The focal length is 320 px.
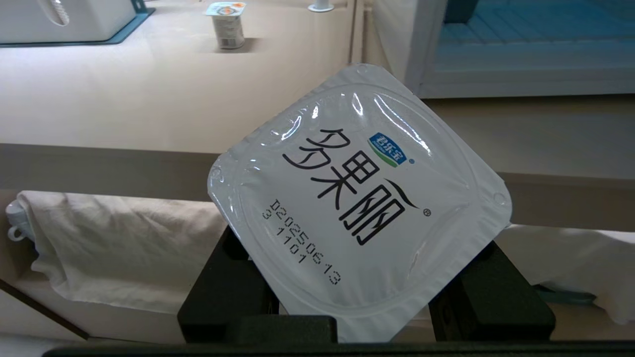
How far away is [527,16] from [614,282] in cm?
53.3

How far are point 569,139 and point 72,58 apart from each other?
0.779 meters

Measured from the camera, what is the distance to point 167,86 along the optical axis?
0.490m

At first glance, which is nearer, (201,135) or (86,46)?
(201,135)

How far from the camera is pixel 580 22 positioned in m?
0.468

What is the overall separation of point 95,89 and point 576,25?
72.0 cm

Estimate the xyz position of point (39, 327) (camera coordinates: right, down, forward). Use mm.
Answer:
(-876, 464, 1005)

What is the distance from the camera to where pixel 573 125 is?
39.2 cm

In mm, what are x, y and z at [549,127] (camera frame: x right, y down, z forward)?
(282, -63, 391)

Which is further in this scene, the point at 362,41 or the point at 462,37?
the point at 362,41

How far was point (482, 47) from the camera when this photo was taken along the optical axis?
42.7cm

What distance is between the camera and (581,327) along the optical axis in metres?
0.704

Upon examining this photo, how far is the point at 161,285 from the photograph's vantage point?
2.562ft

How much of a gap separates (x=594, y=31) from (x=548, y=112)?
15.2 centimetres

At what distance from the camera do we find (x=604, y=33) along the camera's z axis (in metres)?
0.440

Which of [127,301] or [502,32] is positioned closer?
[502,32]

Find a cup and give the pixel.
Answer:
(357, 194)

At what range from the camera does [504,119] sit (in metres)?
0.404
